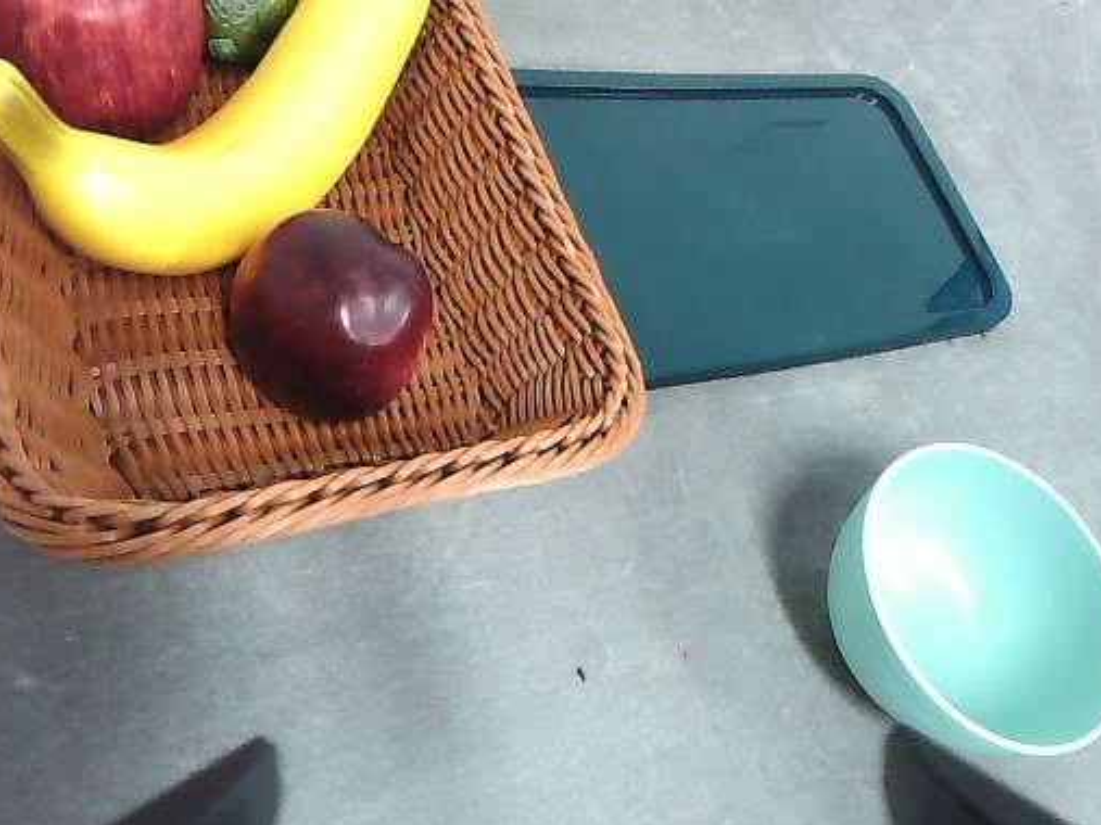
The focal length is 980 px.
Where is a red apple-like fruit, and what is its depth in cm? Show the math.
Location: (331, 298)
Endpoints: (244, 259), (411, 373)
Size in pixels = √((411 − 244)² + (373 − 259)²) = 202 px
True size ≈ 5.9 cm
Depth = focal length × true size / size in pixels = 980 × 5.9 / 202 = 28.6 cm
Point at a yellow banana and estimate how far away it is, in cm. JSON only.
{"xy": [174, 207], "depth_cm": 29.9}
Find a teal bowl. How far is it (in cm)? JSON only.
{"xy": [976, 602], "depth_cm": 43.3}
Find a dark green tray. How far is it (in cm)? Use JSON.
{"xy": [778, 222], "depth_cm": 48.0}
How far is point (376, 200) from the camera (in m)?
0.386
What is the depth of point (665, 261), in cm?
44.0
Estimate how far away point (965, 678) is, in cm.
41.2
